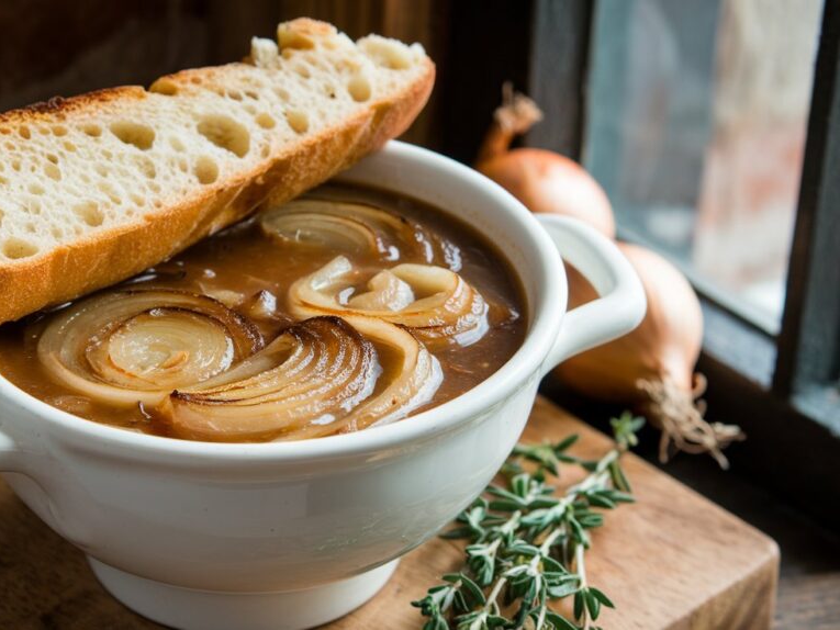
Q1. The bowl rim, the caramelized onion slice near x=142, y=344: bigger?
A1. the bowl rim

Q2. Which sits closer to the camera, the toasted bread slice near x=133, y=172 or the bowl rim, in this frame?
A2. the bowl rim

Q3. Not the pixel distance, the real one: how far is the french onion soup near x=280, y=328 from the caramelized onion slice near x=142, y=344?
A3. 33 millimeters

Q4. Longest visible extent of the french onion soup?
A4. 123 millimeters

